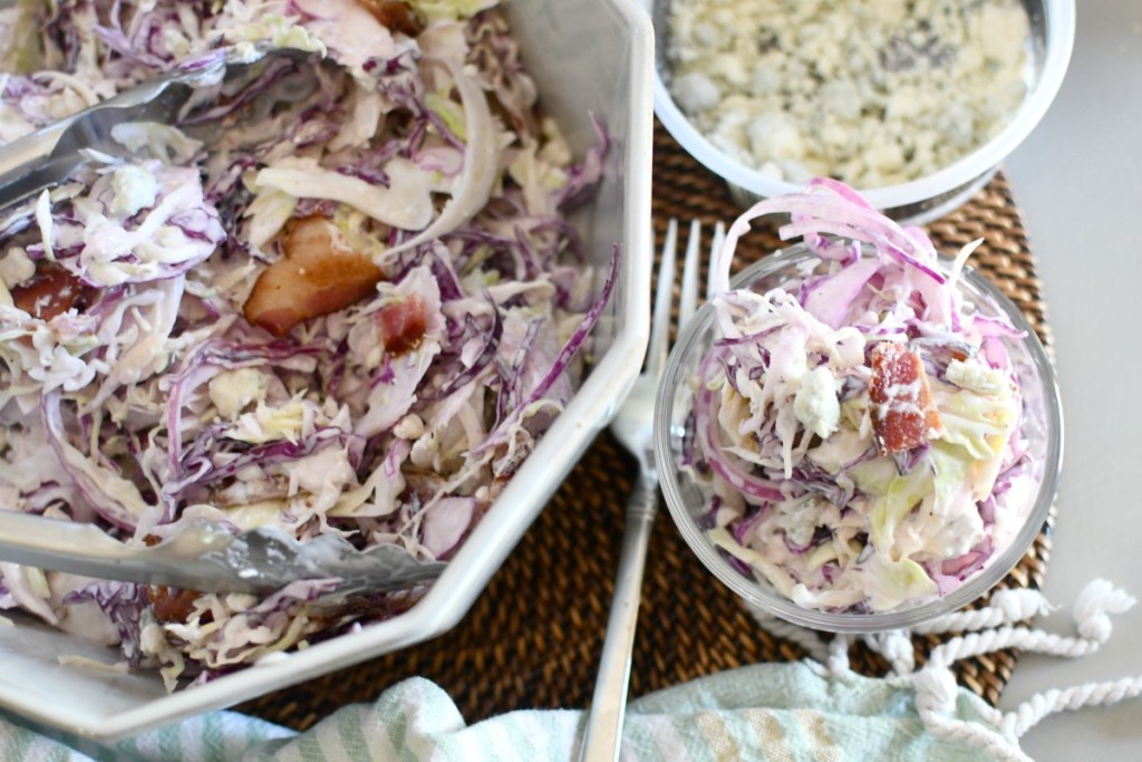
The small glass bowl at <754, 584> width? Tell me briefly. My estimate is 4.2in.
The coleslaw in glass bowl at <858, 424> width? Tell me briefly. My estimate is 3.9in.
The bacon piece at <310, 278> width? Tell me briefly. My estimate is 0.9in.
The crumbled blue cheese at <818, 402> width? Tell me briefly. My estimate is 0.4in.
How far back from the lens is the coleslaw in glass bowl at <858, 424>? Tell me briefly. 15.8in, roughly.
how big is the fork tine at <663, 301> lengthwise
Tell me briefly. It measures roughly 1.7in.
